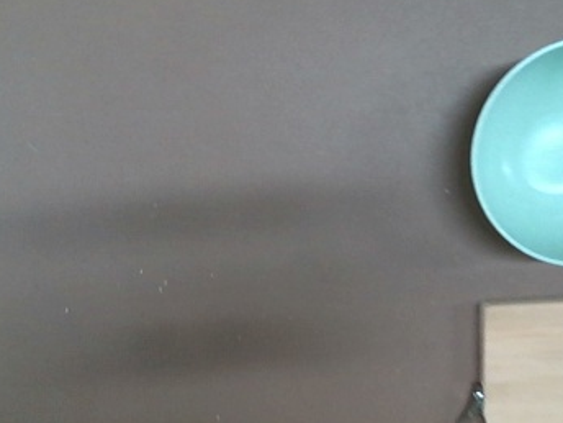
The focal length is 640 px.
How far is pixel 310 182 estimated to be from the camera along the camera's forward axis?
17.21 inches

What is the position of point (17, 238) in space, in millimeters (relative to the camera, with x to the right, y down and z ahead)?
(-190, 20, 462)

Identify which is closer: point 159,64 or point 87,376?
point 159,64

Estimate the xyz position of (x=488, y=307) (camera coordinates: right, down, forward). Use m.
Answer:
(0.141, 0.065, 0.423)

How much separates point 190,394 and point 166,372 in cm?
2.4

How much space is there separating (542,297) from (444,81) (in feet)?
0.53

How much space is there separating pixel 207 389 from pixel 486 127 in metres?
0.27

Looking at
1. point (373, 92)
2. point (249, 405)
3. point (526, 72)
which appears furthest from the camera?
point (249, 405)

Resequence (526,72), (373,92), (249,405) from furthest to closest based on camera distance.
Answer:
(249,405), (373,92), (526,72)

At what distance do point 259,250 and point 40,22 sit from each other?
21.3 cm

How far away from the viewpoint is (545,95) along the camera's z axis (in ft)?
1.30

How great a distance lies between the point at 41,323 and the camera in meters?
0.47

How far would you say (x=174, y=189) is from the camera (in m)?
0.45

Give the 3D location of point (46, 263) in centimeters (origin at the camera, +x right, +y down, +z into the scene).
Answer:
(-17.0, 3.8, 46.2)

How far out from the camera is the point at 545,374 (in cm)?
42.2

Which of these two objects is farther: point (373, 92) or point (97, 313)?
point (97, 313)

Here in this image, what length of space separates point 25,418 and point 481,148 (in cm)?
38.5

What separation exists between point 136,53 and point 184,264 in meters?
0.15

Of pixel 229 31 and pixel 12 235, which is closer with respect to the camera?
pixel 229 31

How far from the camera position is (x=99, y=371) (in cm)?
46.6

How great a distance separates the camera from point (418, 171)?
42.9 centimetres

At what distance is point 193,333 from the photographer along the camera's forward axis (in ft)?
1.50

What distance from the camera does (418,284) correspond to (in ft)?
1.43
